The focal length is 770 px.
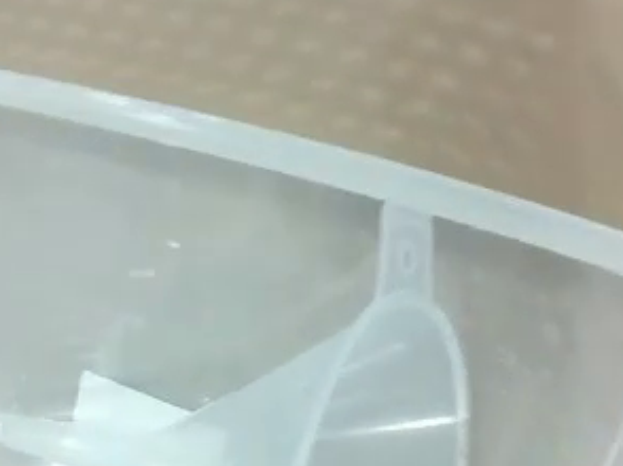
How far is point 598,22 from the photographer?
18.3 cm

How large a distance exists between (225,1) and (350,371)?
0.106 metres

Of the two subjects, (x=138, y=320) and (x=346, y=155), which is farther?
(x=138, y=320)

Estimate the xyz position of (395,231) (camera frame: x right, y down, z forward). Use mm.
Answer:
(22, -1, 200)

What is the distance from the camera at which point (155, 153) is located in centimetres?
20.9

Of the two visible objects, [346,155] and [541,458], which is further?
[541,458]

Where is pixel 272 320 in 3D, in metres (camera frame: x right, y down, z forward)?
(-0.011, 0.024, 0.210)

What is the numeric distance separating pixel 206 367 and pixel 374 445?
53 millimetres

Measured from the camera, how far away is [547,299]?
0.196m

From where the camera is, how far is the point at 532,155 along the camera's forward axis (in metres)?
0.191

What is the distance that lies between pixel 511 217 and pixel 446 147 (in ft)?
0.248

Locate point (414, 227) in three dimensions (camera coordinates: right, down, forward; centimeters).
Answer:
(2.7, -0.2, 19.9)

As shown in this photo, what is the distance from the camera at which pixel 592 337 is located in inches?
7.66

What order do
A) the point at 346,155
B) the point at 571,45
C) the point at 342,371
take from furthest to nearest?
the point at 342,371, the point at 571,45, the point at 346,155

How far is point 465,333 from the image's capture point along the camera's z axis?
201 millimetres

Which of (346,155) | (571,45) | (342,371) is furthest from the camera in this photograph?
(342,371)

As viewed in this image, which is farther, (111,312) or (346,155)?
(111,312)

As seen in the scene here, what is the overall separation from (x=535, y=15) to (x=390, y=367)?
0.330 feet

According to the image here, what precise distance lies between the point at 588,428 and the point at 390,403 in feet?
0.184

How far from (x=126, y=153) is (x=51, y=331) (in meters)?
0.060

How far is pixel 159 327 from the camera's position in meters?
0.216

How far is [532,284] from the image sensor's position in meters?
0.196

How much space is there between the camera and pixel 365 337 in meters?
0.205
